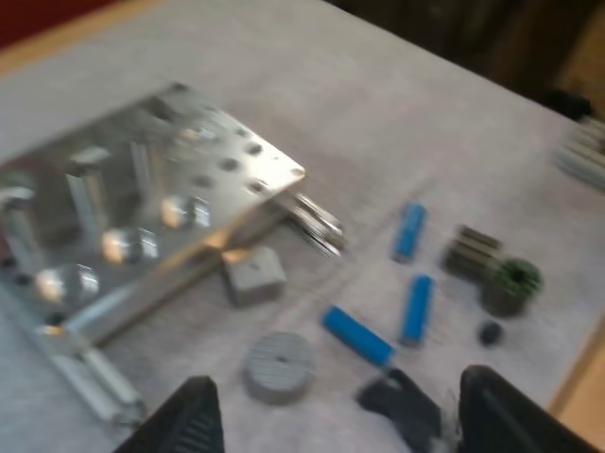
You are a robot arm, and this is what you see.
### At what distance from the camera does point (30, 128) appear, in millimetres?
Depth: 603 millimetres.

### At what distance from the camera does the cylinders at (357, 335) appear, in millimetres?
Depth: 453 millimetres.

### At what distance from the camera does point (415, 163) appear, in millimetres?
Depth: 610 millimetres.

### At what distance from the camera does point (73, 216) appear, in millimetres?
Depth: 456 millimetres.

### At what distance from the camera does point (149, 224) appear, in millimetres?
Depth: 457 millimetres.

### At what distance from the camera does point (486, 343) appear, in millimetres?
Depth: 466 millimetres.

